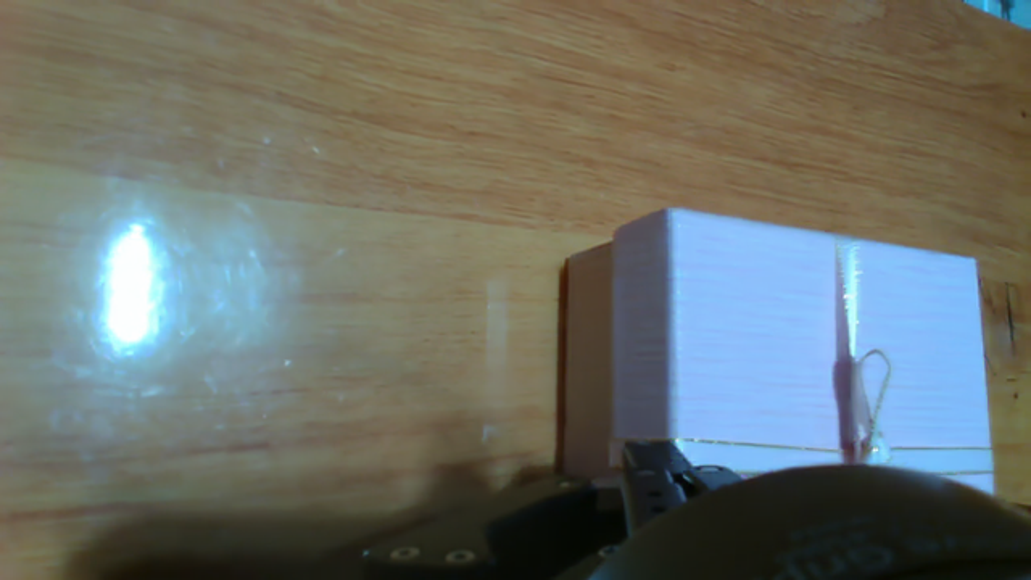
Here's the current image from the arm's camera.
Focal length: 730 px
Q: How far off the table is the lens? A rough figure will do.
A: 26 centimetres
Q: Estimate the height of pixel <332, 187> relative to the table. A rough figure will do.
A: 0 centimetres
